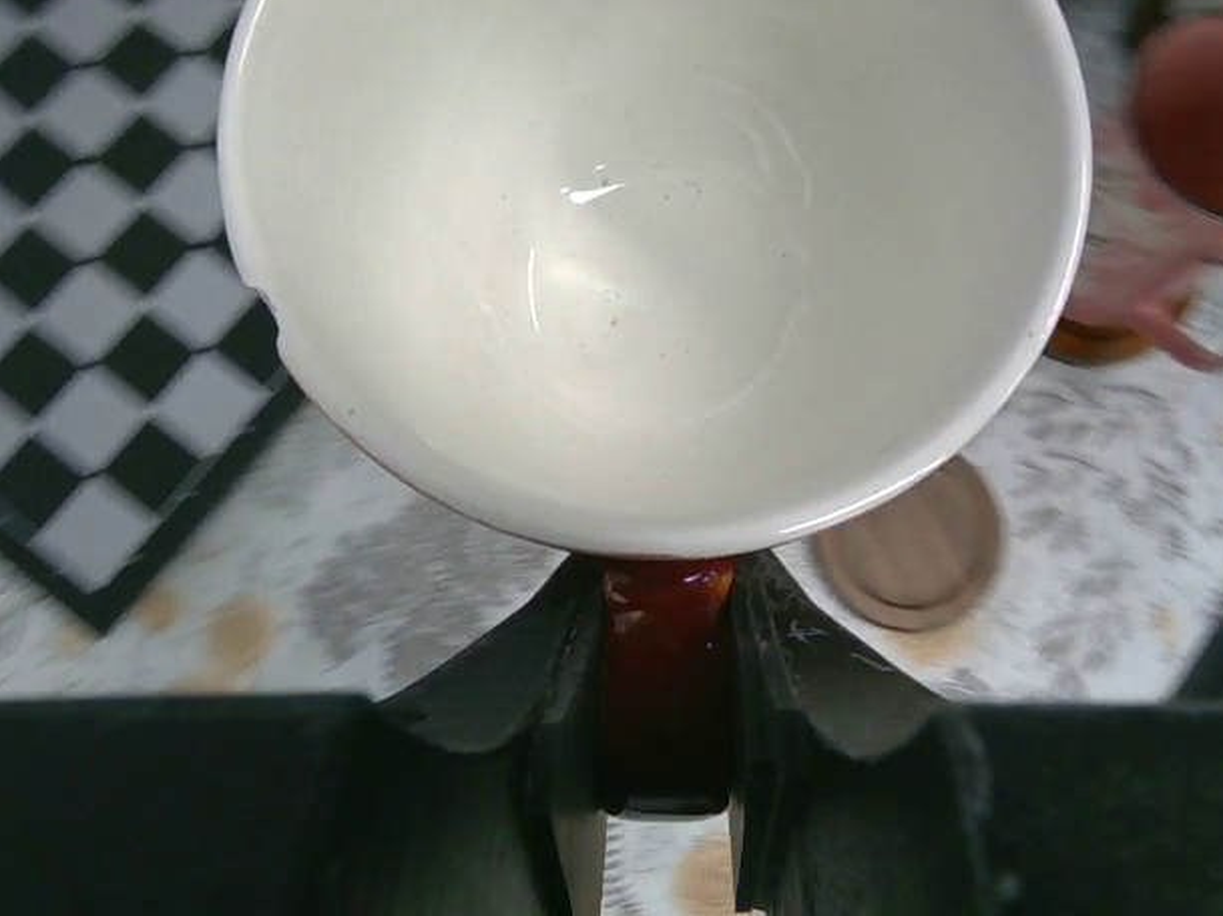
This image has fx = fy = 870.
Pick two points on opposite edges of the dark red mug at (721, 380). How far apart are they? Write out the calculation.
True size ≈ 9.0 cm
Endpoints: (296, 380), (1017, 380)
Size in the image = 1017 - 296 = 721 px
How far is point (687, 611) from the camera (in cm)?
11.8
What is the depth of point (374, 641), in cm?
38.4
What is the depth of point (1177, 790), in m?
0.033
